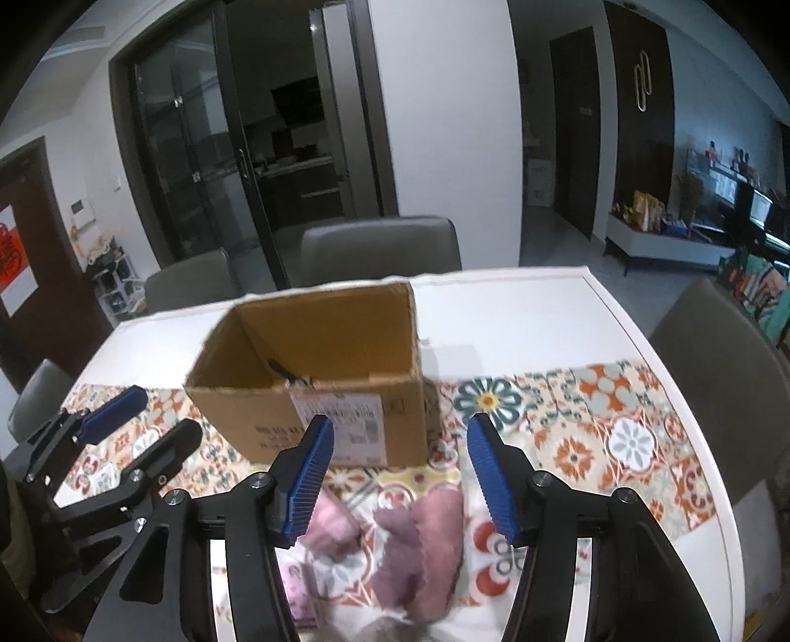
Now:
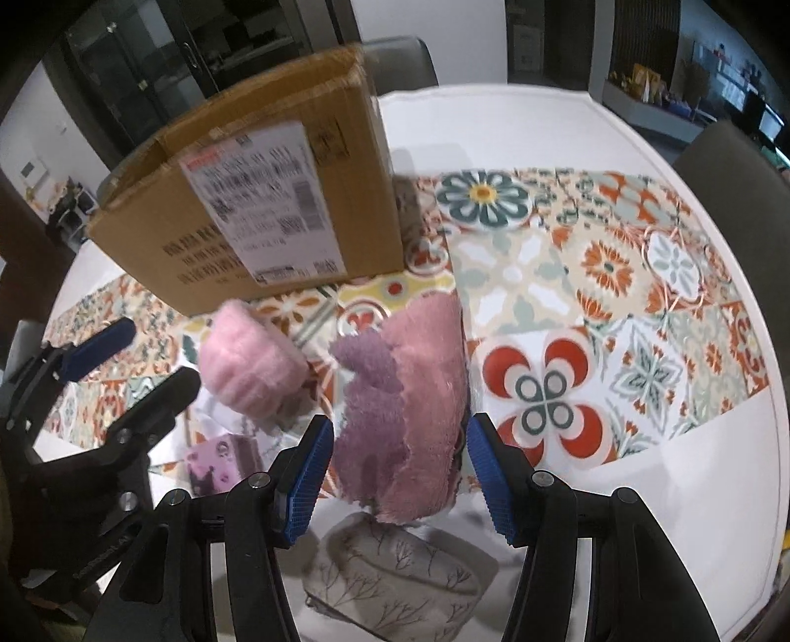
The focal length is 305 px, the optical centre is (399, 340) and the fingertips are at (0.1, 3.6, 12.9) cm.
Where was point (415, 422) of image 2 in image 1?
[429, 566]
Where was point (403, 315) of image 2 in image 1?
[424, 501]
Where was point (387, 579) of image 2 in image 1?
out of view
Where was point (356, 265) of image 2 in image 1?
[394, 460]
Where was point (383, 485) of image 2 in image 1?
[406, 601]
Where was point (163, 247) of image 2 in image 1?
[256, 426]
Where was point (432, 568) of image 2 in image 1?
out of view
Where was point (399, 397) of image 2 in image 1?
[419, 552]
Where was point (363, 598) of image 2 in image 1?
out of view
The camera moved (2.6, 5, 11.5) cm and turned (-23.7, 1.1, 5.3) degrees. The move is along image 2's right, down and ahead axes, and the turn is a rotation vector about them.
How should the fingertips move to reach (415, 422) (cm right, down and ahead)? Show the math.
Same point in image 1: (429, 566)
Lens distortion: too large to triangulate
Depth ~ 14.3 cm
Right of the camera = (x - centre x) * depth / focal length = (415 - 399) * 14.3 / 305 = 0.8 cm
Down from the camera = (y - centre y) * depth / focal length = (422 - 340) * 14.3 / 305 = 3.8 cm
From the fingertips = (right, down, depth) - fingertips = (0.8, 3.8, 14.3) - (0.1, 3.6, 12.9) = (0.7, 0.2, 1.4) cm
Between the fingers? maybe
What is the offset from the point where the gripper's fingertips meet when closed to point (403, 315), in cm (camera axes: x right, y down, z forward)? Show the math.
Same point in image 1: (424, 501)
Lens distortion: too large to triangulate
Depth ~ 19.1 cm
Right of the camera = (x - centre x) * depth / focal length = (403 - 399) * 19.1 / 305 = 0.3 cm
Down from the camera = (y - centre y) * depth / focal length = (315 - 340) * 19.1 / 305 = -1.6 cm
From the fingertips = (right, down, depth) - fingertips = (0.3, -1.6, 19.1) - (0.1, 3.6, 12.9) = (0.2, -5.2, 6.2) cm
Between the fingers? no
